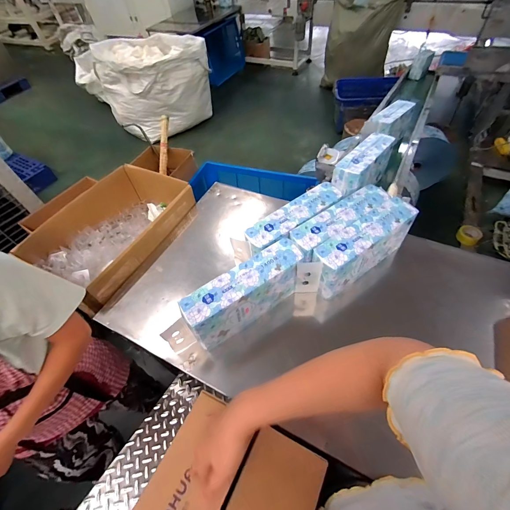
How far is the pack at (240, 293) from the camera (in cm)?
74.9
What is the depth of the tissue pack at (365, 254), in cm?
81.5
